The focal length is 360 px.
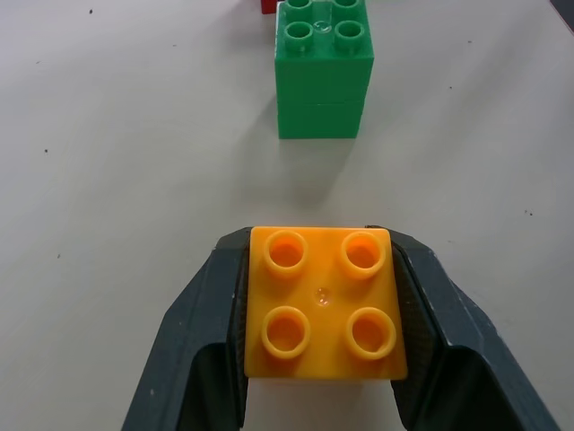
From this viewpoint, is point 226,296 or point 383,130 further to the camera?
point 383,130

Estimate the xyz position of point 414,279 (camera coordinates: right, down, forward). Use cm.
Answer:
(2.7, 1.3, 7.3)

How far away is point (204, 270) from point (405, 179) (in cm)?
10.2

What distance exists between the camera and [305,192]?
0.15 meters

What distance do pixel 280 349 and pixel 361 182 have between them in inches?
3.57

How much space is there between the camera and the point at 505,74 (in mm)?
172

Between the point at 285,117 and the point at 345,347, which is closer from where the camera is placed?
the point at 345,347

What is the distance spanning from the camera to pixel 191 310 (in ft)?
0.21

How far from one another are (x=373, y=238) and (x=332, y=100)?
7.7 centimetres

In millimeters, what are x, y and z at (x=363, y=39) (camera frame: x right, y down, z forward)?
(28, -63, 125)

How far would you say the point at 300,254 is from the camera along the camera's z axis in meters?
0.08

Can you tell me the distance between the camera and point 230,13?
0.678ft

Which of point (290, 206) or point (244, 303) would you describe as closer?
point (244, 303)

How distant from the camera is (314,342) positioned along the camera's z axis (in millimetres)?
75

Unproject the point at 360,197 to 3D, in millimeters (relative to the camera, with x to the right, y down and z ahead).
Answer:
(31, -8, 145)

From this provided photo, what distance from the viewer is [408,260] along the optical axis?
77 millimetres

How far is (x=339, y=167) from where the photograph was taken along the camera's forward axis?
0.15m

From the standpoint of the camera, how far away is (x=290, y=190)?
5.87 inches

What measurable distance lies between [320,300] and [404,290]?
1.8 cm

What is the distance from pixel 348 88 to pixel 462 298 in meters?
0.09
